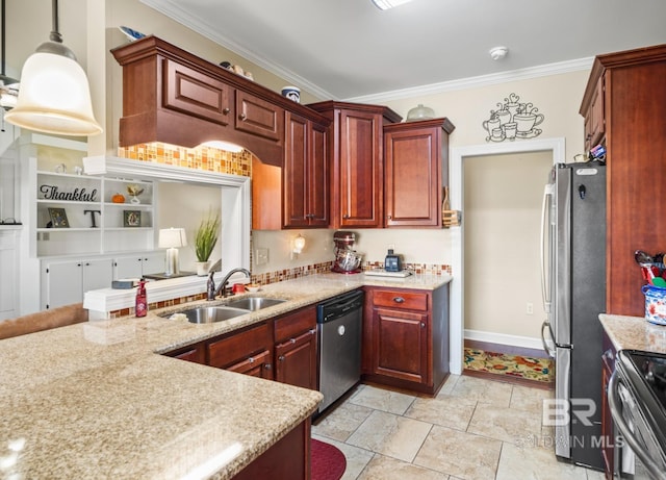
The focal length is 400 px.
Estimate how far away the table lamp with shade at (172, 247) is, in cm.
287.1
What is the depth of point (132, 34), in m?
2.133
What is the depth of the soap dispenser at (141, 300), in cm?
213.7
